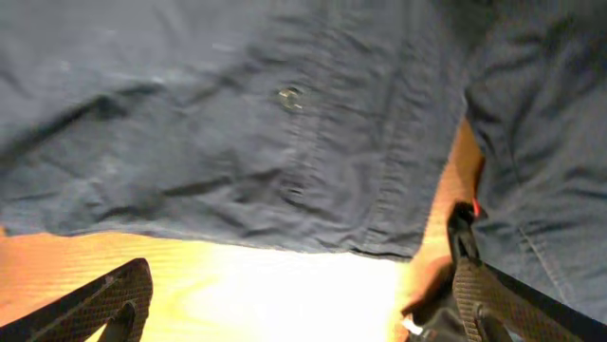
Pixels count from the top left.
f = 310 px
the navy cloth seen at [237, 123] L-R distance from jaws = 2 inches left
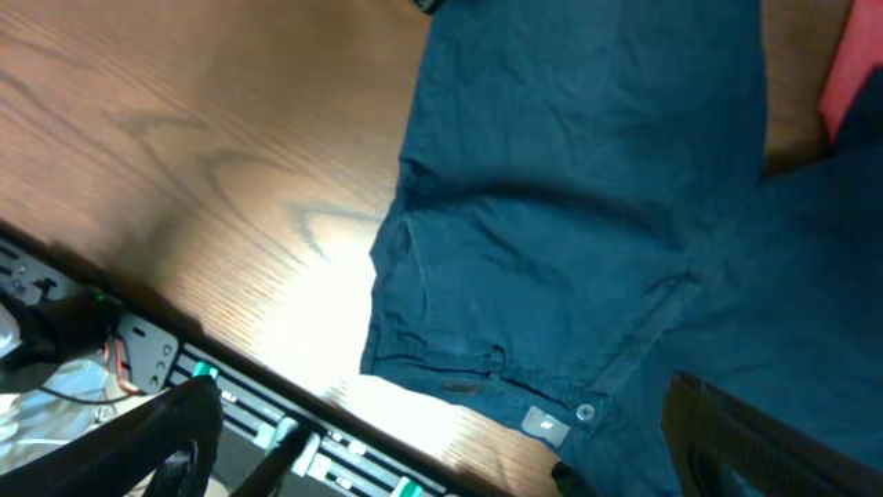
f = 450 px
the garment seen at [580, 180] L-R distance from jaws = 5 inches right
